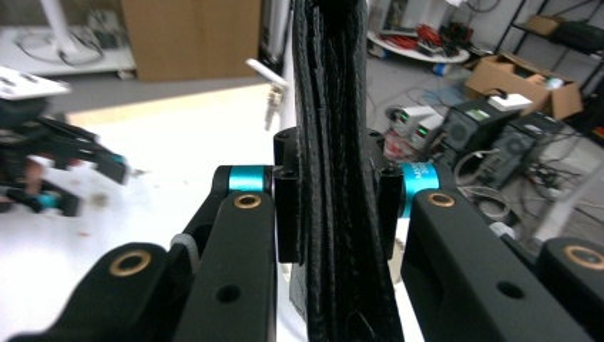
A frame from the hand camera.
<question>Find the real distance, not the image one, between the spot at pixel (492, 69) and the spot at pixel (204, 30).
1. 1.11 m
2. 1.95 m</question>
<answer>2</answer>
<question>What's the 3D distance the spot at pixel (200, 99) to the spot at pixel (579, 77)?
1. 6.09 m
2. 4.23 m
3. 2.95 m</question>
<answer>3</answer>
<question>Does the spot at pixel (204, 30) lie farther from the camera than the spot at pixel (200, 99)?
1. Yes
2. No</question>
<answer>1</answer>
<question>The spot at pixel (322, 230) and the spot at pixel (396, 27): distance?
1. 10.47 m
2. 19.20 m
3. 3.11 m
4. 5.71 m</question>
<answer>3</answer>
